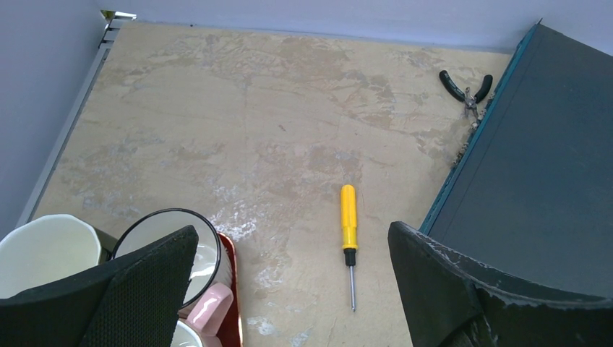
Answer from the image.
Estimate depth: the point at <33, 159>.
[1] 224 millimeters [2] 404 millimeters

[2] 404 millimeters

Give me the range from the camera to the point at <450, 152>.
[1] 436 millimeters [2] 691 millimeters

[1] 436 millimeters

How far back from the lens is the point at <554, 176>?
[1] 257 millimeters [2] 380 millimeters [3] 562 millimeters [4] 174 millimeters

[2] 380 millimeters

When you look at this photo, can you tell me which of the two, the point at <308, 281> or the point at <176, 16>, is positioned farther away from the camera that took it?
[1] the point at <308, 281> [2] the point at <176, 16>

[2] the point at <176, 16>

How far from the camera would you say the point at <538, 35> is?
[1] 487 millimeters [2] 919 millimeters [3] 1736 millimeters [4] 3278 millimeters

[1] 487 millimeters

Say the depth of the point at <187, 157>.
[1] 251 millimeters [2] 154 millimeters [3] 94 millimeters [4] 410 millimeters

[4] 410 millimeters

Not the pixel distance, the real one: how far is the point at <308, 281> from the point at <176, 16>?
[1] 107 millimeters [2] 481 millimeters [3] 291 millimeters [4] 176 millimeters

[2] 481 millimeters

